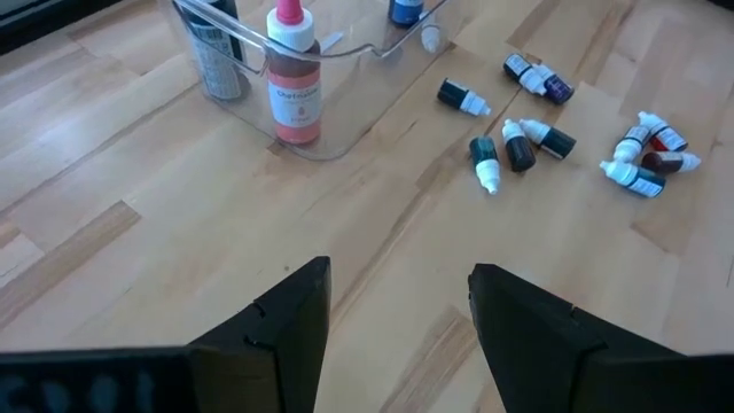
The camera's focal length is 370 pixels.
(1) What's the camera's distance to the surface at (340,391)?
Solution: The surface at (340,391) sits about 8.3 inches away.
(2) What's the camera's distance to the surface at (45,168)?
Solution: The surface at (45,168) sits about 10.2 inches away.
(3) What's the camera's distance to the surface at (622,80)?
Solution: The surface at (622,80) sits about 15.0 inches away.
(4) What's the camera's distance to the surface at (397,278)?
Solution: The surface at (397,278) sits about 9.8 inches away.
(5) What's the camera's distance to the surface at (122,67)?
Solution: The surface at (122,67) sits about 12.3 inches away.
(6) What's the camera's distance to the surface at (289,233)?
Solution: The surface at (289,233) sits about 10.1 inches away.
